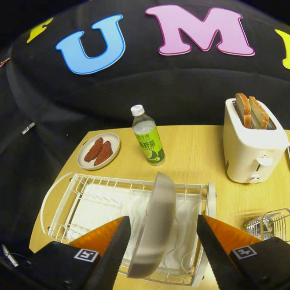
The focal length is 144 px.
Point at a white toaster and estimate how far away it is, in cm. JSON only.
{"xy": [252, 145], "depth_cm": 23.2}
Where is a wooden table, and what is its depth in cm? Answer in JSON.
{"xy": [195, 151], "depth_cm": 45.5}
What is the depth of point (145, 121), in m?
0.33
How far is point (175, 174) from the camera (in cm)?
41.4
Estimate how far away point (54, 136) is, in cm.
72.0
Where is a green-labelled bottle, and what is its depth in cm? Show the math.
Position in the image: (148, 136)
Opposite edges: (137, 139), (157, 130)
Span in the image = √((157 - 137)² + (139 - 130)²) = 22 px
Real span ≈ 5.7 cm
Depth = focal length × real span / span in the image = 144 × 5.7 / 22 = 37.3 cm
